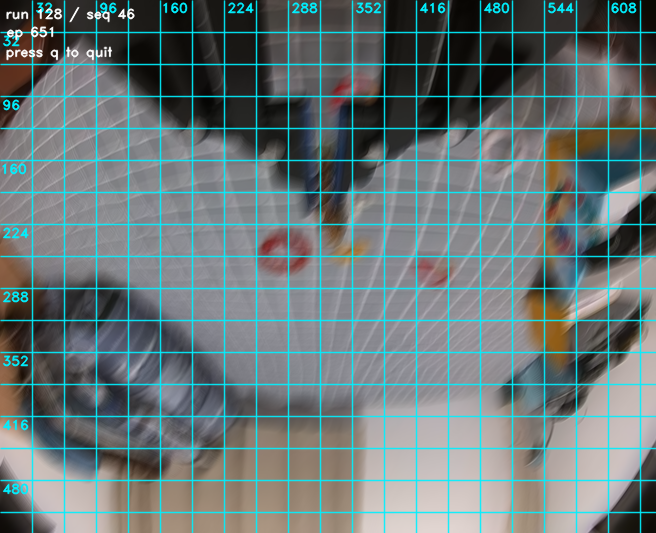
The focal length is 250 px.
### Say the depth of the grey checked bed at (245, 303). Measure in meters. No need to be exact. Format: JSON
{"answer_m": 0.49}

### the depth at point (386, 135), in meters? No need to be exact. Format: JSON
{"answer_m": 0.06}

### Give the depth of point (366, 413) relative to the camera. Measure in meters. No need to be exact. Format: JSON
{"answer_m": 1.04}

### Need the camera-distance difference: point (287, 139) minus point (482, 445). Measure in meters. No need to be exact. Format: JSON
{"answer_m": -0.78}

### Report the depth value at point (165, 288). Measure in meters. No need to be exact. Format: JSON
{"answer_m": 0.44}

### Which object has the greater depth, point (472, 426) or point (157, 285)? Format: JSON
{"answer": "point (472, 426)"}

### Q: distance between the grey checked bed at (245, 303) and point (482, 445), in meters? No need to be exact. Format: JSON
{"answer_m": 1.35}

